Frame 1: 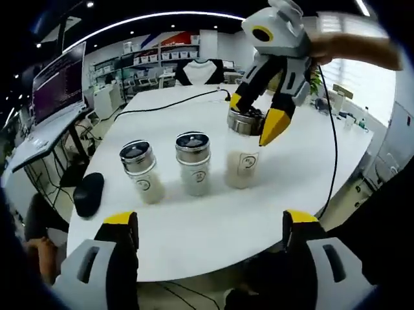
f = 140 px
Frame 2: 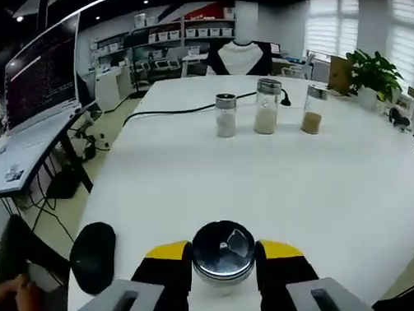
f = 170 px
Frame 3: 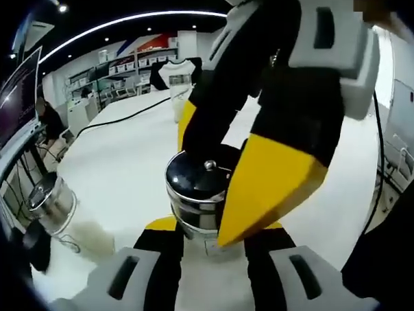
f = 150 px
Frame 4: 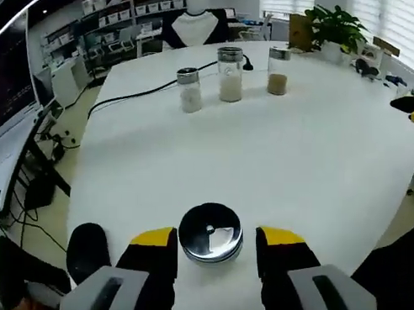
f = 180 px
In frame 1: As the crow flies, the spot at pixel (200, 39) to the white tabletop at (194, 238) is 5472 millimeters.
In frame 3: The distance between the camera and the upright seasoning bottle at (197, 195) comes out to 53 millimeters.
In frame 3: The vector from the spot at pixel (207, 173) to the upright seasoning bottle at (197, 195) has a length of 13 millimeters.
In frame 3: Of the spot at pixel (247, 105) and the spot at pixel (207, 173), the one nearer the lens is the spot at pixel (207, 173).
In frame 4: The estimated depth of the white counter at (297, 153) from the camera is 271 millimeters.
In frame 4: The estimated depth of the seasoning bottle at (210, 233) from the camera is 105 millimeters.
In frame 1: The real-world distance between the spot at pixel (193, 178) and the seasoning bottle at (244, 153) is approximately 78 millimeters.
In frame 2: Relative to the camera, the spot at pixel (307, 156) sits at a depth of 317 millimeters.
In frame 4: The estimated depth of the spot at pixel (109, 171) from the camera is 274 millimeters.
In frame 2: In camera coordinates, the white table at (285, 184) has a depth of 257 millimeters.
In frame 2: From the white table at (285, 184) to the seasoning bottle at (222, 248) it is 197 millimeters.
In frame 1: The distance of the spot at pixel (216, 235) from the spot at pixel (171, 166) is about 159 millimeters.
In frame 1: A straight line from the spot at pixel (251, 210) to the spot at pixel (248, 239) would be 47 millimeters long.
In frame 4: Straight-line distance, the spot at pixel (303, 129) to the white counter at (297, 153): 75 millimeters.
